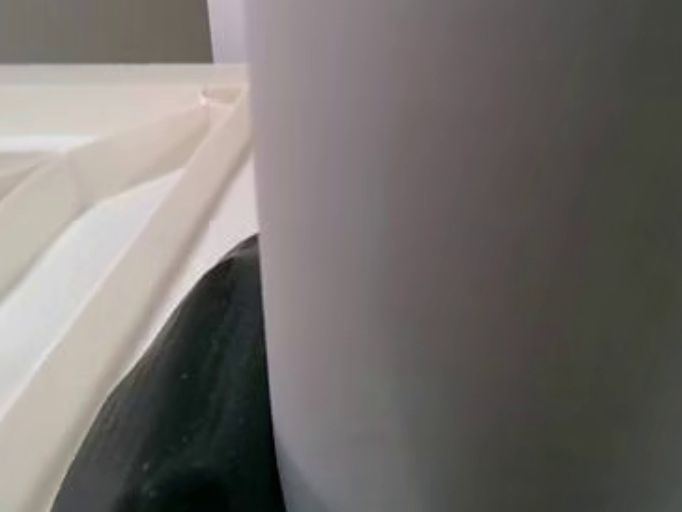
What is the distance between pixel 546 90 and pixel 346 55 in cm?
1.3

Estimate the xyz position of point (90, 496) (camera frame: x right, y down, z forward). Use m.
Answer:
(-0.018, 0.018, 0.059)

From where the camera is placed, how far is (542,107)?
44 mm

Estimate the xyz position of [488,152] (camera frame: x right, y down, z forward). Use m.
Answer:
(0.009, -0.006, 0.047)

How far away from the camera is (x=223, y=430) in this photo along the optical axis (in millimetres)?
61

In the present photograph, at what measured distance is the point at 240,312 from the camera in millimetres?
70

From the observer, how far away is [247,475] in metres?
0.06

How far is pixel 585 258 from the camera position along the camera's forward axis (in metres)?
0.05

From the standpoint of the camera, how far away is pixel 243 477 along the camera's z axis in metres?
0.06

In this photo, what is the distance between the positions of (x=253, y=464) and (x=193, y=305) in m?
0.02

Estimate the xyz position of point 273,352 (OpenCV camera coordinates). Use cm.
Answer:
(-0.5, 0.7, 6.1)

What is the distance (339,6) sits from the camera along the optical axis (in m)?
0.05

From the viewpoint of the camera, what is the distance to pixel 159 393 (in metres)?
0.06

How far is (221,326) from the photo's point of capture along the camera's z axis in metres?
0.07
